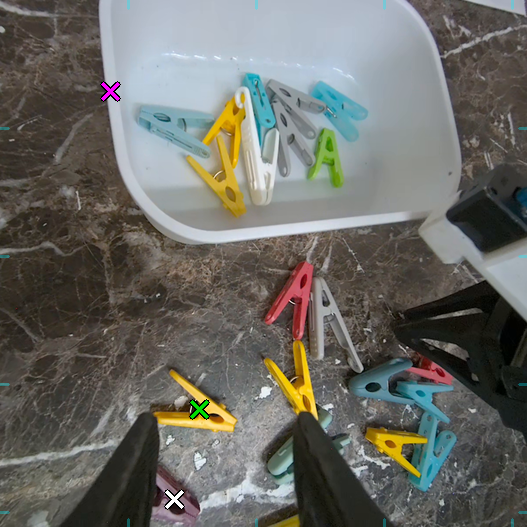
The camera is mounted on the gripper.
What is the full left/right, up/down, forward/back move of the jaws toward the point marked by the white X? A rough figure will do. 1in left, then 5in down, then 2in forward
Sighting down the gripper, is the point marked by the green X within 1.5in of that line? No
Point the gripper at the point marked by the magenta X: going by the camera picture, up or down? Up
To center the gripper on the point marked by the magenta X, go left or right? Left
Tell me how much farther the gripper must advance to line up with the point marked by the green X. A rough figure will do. About 3in
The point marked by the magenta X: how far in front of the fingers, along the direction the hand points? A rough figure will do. About 4in
